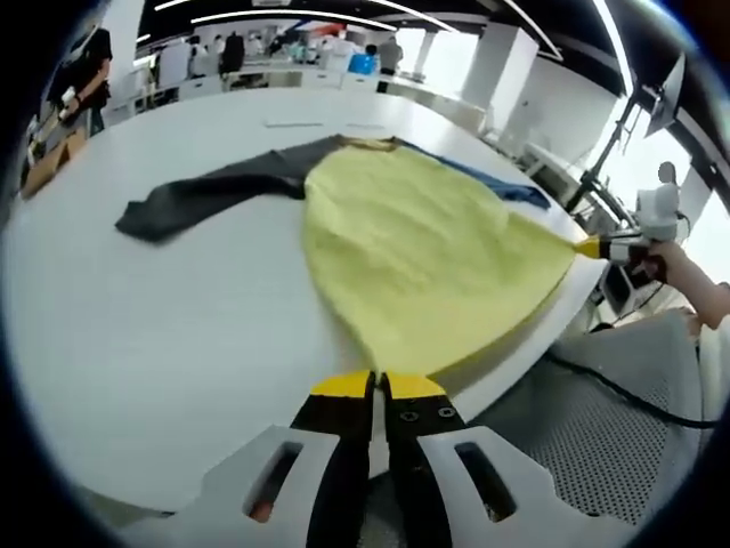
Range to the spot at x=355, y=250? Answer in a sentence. The photo places the spot at x=355, y=250 at a depth of 0.220 m.
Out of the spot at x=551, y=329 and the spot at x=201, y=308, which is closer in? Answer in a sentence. Between the spot at x=551, y=329 and the spot at x=201, y=308, the one more in the foreground is the spot at x=201, y=308.
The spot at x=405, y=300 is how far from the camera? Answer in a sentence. Looking through the camera, the spot at x=405, y=300 is about 0.198 m away.
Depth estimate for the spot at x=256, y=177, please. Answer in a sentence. The camera sees the spot at x=256, y=177 at a depth of 0.247 m.
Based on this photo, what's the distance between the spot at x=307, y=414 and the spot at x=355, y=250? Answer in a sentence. From the spot at x=307, y=414 to the spot at x=355, y=250 it is 0.163 m.
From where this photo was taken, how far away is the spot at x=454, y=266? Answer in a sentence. Looking through the camera, the spot at x=454, y=266 is about 0.239 m away.
